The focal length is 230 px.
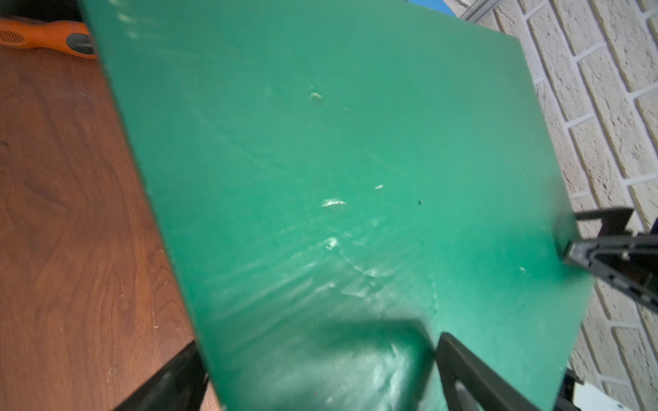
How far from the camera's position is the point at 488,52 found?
17.9 cm

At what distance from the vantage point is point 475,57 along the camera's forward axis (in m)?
0.166

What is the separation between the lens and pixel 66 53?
0.834ft

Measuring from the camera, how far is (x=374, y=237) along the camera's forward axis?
0.090m

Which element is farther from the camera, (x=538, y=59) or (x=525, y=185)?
(x=538, y=59)

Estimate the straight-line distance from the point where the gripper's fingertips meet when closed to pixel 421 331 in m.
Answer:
0.042

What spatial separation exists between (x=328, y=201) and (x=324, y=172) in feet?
0.033

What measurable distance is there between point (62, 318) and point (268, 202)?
11.05 inches

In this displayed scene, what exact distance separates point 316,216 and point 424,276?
0.194 feet

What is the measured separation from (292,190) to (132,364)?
0.907 ft

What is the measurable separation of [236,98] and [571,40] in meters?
0.770

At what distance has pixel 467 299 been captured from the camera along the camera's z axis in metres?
0.118

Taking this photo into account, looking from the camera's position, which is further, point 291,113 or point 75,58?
point 75,58

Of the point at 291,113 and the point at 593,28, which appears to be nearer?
the point at 291,113

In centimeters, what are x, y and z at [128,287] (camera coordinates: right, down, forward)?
(-20.3, 7.7, 23.5)

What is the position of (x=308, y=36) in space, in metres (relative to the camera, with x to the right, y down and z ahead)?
(-0.007, -0.062, 0.088)

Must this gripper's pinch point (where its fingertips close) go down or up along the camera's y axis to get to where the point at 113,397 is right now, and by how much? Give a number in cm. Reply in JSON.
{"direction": "down", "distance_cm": 11.6}

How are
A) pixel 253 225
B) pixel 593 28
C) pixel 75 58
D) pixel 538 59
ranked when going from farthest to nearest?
1. pixel 538 59
2. pixel 593 28
3. pixel 75 58
4. pixel 253 225

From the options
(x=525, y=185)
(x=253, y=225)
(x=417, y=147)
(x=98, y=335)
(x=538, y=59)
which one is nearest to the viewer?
(x=253, y=225)

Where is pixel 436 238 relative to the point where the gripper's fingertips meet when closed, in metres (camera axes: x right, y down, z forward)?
(0.053, -0.037, 0.015)

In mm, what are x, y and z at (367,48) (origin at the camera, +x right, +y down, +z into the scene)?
(19, -69, 106)

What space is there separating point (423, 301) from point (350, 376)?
0.042 meters

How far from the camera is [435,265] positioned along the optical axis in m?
0.108

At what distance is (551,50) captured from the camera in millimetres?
525

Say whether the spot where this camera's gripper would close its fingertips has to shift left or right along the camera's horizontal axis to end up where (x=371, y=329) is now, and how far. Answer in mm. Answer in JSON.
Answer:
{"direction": "right", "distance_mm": 18}

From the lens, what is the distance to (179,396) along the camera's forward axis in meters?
0.072

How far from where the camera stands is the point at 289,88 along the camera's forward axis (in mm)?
80
